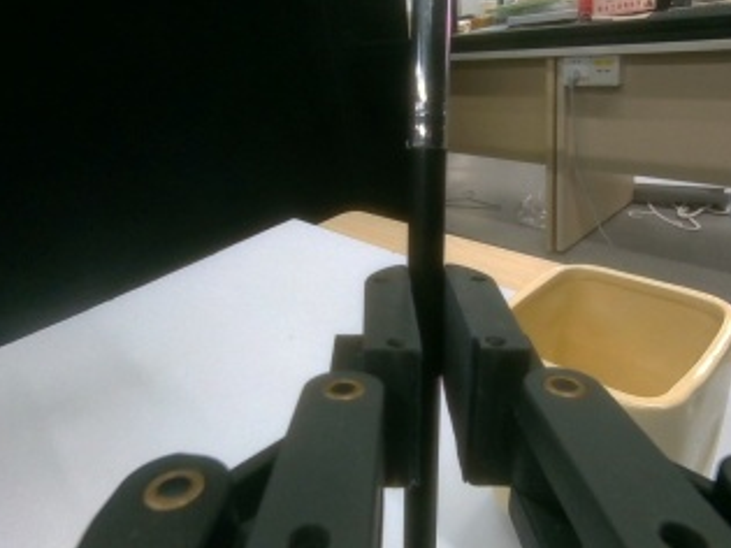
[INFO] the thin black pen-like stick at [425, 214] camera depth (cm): 9.5
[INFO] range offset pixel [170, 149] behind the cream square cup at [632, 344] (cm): 87.1
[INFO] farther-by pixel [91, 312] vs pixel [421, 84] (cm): 43.2
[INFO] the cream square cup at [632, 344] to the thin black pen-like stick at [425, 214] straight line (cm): 19.3
